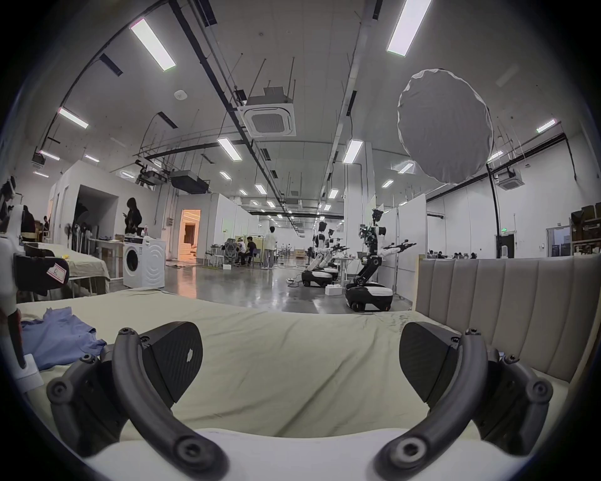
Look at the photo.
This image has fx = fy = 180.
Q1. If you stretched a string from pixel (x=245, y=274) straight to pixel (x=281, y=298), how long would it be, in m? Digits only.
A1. 2.64

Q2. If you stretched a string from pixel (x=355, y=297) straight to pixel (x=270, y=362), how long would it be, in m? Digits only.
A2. 2.14

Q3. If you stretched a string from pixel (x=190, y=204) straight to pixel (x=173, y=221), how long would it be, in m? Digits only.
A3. 1.18

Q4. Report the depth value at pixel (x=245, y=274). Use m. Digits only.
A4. 5.36

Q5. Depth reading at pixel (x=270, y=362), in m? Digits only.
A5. 0.47

